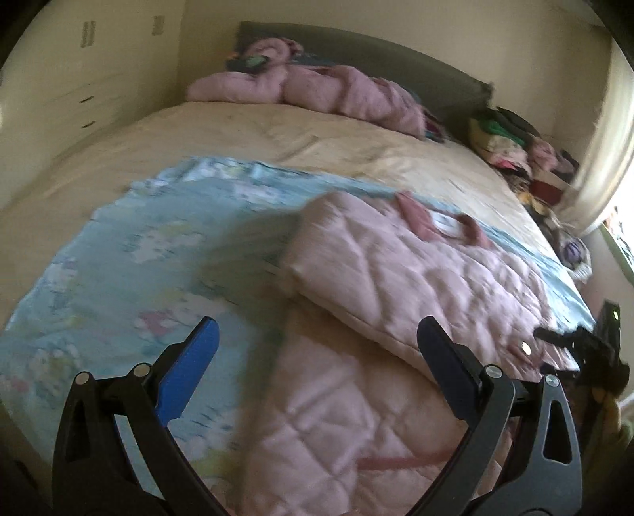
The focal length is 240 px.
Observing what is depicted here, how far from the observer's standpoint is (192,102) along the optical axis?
40.15 inches

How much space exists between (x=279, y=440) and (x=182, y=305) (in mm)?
189

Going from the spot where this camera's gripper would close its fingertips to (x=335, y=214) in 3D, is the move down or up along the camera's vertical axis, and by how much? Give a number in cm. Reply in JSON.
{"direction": "up", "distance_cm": 8.0}

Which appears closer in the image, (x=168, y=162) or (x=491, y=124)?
(x=168, y=162)

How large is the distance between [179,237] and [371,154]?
661 millimetres

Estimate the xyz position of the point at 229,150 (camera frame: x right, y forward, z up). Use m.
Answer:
(-0.248, 0.621, 0.291)

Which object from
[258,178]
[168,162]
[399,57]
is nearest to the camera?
[258,178]

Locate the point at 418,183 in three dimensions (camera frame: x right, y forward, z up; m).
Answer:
(0.303, 0.660, 0.204)

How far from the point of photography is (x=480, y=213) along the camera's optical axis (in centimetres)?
64.1

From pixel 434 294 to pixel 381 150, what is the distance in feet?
2.375

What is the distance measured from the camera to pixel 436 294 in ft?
0.824

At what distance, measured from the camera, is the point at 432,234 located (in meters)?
0.407

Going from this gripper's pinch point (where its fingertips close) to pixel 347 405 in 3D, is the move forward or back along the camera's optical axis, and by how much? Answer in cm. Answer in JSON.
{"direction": "forward", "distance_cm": 5.4}

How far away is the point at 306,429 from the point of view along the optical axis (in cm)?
16.5

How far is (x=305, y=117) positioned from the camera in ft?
3.283

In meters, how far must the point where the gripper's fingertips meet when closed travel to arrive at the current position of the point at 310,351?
0.108

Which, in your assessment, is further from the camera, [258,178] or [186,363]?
[258,178]

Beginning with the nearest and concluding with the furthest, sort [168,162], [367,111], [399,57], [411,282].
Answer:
[411,282] → [168,162] → [367,111] → [399,57]

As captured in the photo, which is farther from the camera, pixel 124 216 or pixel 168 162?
pixel 168 162

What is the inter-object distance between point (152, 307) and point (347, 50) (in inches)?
78.83

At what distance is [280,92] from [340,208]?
3.862 ft

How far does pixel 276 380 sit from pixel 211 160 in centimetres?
49.2

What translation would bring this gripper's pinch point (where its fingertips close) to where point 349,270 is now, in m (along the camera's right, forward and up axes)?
(0.032, 0.104, 0.017)

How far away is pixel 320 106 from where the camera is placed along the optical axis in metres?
1.126

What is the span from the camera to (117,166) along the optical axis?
470 millimetres

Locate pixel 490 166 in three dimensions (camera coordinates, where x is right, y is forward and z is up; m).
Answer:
(1.207, 1.296, 0.599)

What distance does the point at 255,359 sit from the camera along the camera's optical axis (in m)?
0.232
